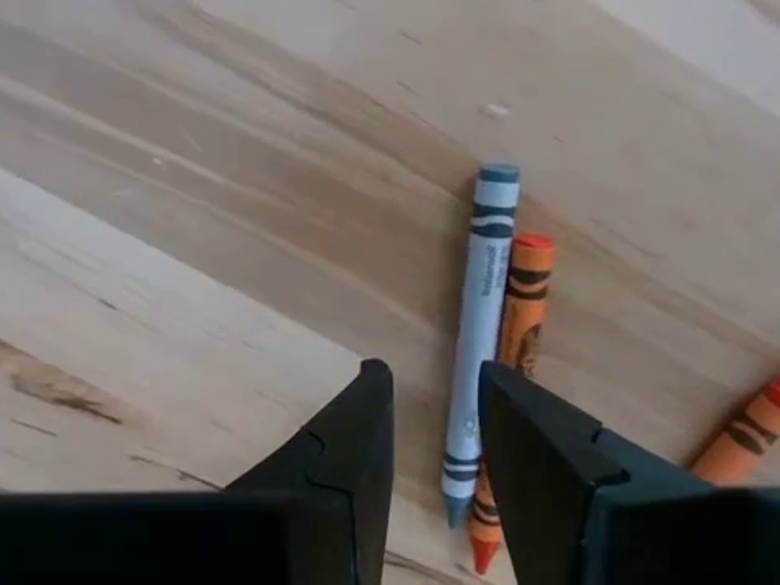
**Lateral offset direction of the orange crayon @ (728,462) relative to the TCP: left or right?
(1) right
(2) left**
(1)

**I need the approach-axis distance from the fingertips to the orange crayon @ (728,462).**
6 mm.

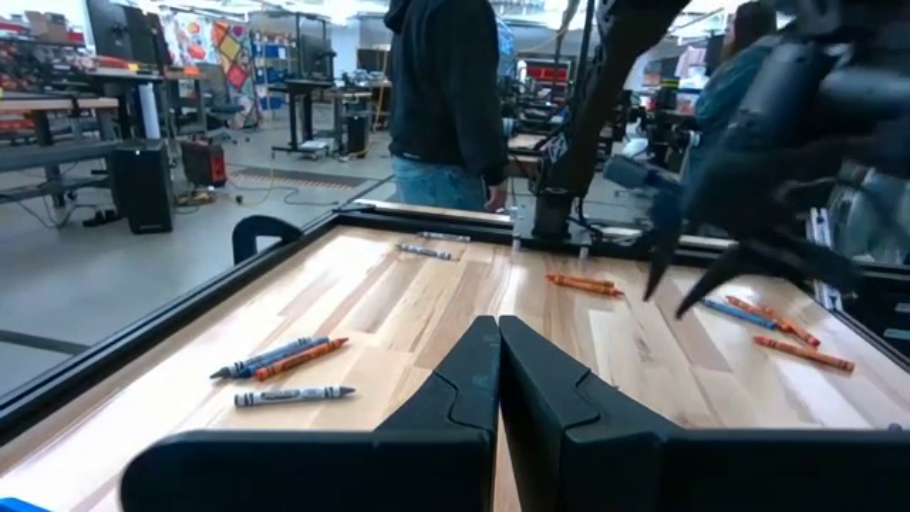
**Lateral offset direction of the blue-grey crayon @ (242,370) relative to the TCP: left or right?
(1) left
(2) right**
(1)

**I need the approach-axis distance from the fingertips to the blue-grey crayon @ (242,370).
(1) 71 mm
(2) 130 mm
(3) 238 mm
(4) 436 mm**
(3)

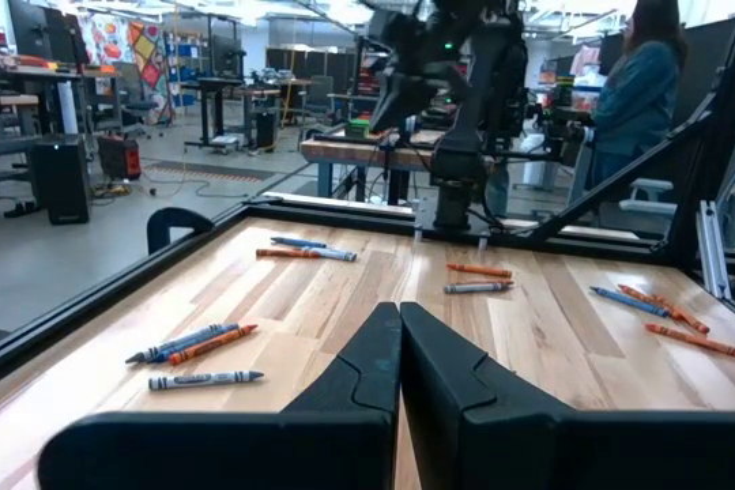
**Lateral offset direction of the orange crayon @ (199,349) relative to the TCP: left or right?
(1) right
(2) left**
(2)

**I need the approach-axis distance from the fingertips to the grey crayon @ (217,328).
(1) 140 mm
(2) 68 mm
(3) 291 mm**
(3)

